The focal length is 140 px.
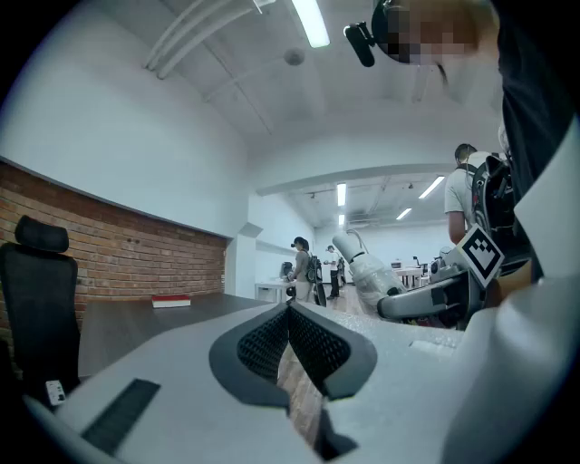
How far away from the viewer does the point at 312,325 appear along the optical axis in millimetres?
76

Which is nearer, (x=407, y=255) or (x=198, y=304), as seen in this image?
(x=198, y=304)

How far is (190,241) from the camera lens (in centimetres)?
130.1

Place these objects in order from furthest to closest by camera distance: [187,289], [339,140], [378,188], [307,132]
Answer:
1. [378,188]
2. [307,132]
3. [339,140]
4. [187,289]

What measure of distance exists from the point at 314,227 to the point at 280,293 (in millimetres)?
3640

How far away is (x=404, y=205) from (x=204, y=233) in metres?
6.633

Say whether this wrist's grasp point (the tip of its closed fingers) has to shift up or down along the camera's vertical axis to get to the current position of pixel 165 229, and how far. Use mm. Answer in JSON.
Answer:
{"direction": "up", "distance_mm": 84}

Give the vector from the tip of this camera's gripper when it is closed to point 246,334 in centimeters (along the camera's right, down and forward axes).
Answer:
(-3.1, 0.1, -4.8)

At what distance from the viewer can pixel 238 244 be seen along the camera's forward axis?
1.778 meters

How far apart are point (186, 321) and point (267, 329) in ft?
2.837

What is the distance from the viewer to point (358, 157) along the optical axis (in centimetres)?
146.4

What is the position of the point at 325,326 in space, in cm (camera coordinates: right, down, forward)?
(2.1, 5.4, 6.9)

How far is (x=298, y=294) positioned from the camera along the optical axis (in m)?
2.119

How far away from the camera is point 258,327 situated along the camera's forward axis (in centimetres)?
7.1

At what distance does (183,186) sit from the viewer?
44.01 inches

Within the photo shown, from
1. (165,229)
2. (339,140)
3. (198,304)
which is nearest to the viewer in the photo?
(198,304)

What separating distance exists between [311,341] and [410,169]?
2125 millimetres

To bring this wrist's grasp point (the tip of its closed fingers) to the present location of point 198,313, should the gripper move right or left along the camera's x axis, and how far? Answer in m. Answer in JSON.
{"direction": "left", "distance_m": 0.608}

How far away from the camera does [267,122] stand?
6.176 feet

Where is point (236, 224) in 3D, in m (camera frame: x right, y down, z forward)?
(-0.729, -0.117, 1.784)

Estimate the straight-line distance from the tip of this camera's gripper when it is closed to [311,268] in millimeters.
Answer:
2054

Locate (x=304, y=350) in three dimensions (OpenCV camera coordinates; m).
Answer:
(0.010, 0.083, 0.079)

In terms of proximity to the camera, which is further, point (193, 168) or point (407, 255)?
point (407, 255)

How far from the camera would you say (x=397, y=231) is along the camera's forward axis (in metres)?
5.180

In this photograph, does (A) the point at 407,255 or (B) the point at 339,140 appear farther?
(A) the point at 407,255

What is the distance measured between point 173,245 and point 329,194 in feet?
12.653

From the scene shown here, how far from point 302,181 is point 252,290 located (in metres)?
1.714
